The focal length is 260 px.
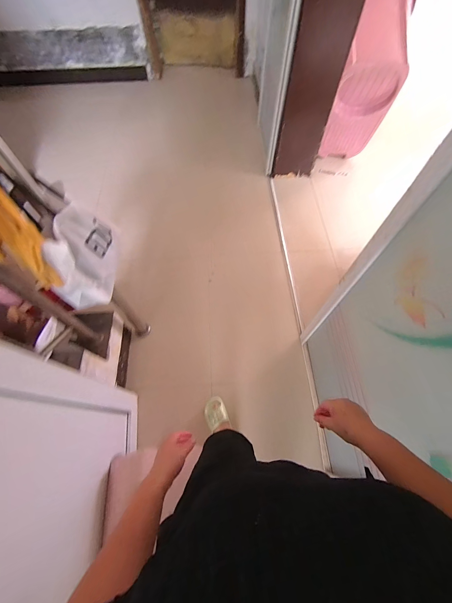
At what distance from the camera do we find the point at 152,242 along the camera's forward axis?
1820 millimetres

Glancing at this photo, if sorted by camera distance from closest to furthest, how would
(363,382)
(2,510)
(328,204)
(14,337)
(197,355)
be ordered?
(2,510)
(363,382)
(14,337)
(197,355)
(328,204)

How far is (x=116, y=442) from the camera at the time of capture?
1.012 metres

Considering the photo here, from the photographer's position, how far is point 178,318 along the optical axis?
1.494 m

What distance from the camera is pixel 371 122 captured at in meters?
1.825

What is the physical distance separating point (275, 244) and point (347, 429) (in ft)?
4.573

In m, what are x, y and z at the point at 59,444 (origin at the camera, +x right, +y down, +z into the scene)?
(-0.467, 0.400, 0.716)

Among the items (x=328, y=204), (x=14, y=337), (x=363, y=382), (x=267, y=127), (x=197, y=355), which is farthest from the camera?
(x=267, y=127)

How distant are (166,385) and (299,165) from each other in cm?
180.2

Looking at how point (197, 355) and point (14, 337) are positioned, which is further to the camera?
point (197, 355)

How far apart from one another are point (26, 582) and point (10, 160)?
0.899m

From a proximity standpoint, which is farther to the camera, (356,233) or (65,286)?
(356,233)

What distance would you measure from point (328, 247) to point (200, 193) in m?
1.058

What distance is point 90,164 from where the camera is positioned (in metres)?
2.008

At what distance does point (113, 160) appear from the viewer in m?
2.135

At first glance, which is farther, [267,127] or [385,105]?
[267,127]

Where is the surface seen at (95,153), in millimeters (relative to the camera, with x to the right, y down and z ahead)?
(-1070, -1209, 2087)

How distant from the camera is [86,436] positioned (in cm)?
83.6

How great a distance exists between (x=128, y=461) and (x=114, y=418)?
0.218 metres

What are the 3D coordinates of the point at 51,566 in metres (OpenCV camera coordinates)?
(-0.423, 0.644, 0.620)

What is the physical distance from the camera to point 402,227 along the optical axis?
0.575 meters

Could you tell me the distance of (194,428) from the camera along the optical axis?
119.4 centimetres

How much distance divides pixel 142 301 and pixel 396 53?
2.115 metres
